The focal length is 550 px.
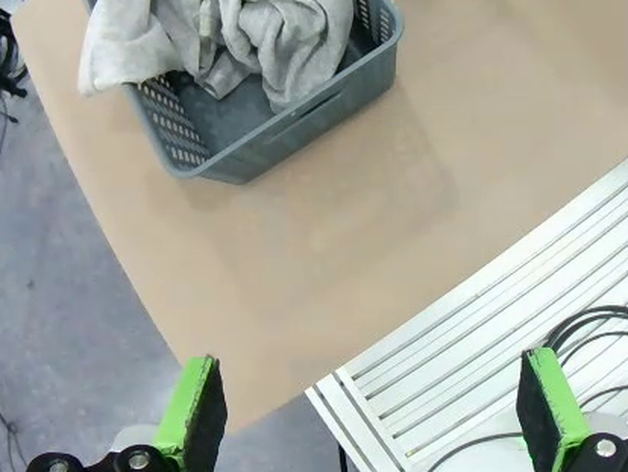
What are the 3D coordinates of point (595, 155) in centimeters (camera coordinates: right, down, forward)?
(27.4, -7.5, 48.1)

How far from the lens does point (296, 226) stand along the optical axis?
533 mm

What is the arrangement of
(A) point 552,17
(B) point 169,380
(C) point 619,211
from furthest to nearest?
(B) point 169,380 > (C) point 619,211 > (A) point 552,17

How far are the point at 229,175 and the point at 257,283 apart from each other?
11.5 cm

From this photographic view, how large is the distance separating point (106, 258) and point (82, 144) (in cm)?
105.0

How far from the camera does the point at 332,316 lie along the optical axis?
0.523m

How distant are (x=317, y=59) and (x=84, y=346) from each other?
4.540 feet

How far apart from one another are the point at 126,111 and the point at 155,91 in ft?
0.348

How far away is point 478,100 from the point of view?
505 millimetres

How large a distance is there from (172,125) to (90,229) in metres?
1.221

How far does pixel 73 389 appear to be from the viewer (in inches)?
61.25

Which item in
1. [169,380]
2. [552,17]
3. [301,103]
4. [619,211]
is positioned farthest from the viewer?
[169,380]

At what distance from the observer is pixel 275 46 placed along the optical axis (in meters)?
0.448

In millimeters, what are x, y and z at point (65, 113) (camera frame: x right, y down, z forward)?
(-295, -139, 591)

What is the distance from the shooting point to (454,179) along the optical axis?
0.507 m

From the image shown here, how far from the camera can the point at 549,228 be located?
0.622m

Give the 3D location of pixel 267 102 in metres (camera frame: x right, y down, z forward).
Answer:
(-0.048, -0.134, 0.541)

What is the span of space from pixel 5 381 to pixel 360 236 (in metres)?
1.612

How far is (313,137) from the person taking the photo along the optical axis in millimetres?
516

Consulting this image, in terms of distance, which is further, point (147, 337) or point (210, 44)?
point (147, 337)

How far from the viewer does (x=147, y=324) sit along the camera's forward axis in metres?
1.524

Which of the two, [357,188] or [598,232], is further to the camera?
[598,232]

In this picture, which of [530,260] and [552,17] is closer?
[552,17]
